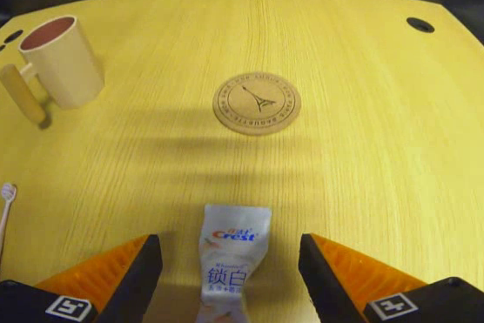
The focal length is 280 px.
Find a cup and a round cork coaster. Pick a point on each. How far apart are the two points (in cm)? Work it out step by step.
Cup: pixel (62, 62), depth ≈ 25.2 cm
Round cork coaster: pixel (257, 103), depth ≈ 29.2 cm
Offset in the image plane ≈ 20.9 cm
Depth offset = 29.2 - 25.2 = 4.0 cm
Distance = sqrt(offset in the image plane^2 + depth offset^2) = sqrt(20.9^2 + 4.0^2) = 21.3 cm
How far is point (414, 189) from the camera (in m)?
0.21
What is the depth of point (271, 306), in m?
0.16
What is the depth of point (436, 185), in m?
0.21
